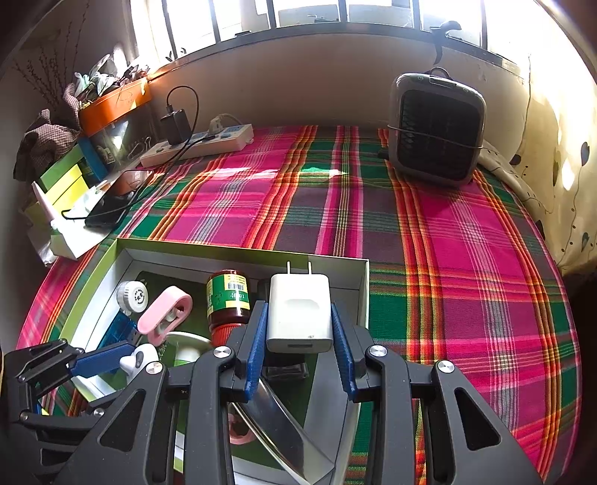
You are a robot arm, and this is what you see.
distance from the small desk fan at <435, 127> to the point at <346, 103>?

approx 23.9 centimetres

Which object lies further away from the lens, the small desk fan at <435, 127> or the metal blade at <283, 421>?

The small desk fan, I'd say.

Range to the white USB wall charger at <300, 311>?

Roughly 10.8 centimetres from the viewpoint.

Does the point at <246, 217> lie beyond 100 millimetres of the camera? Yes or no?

yes

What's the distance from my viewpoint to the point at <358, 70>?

Looks like 31.4 centimetres.

